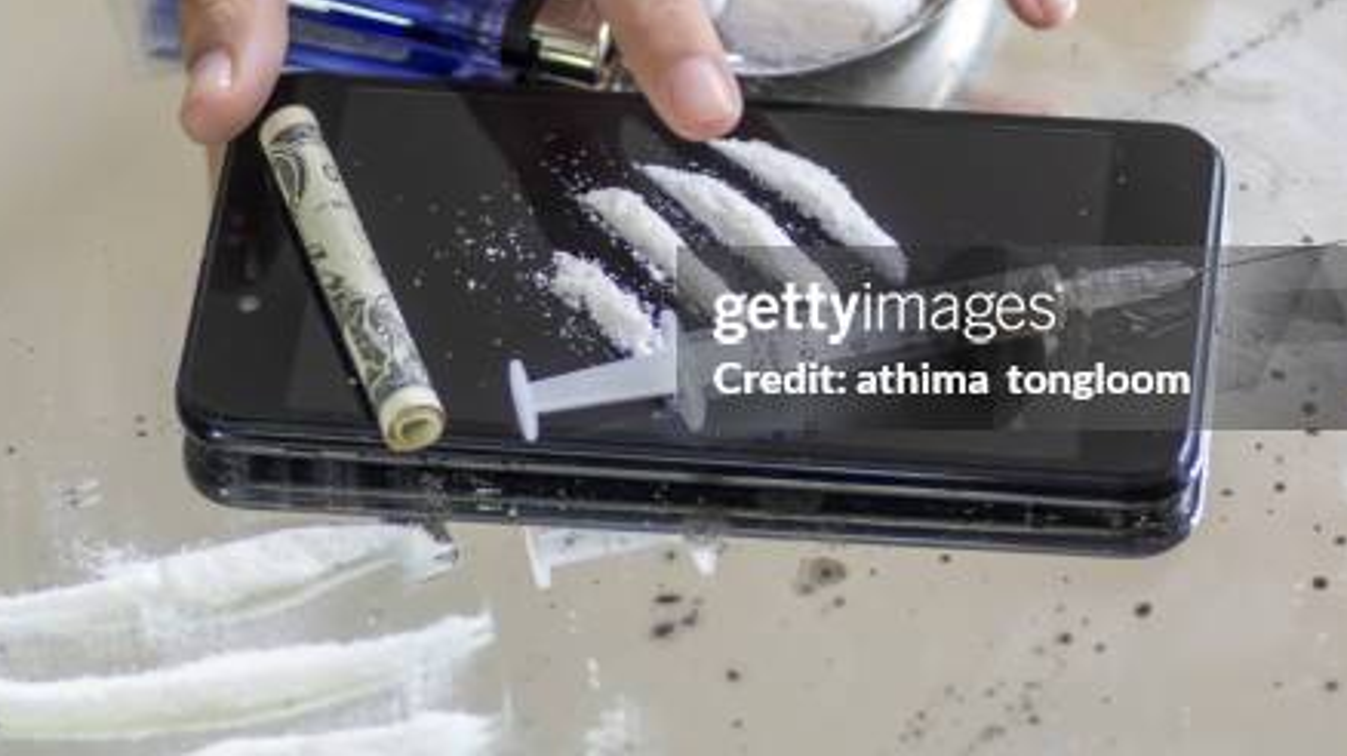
Guess how far the rolled dollar bill at (352, 281) is from the lens.
19.4 in
The smartphone at (647, 462), length end to end?
5.5 in
How much is the width of the rolled dollar bill at (352, 281)?
0.3 in
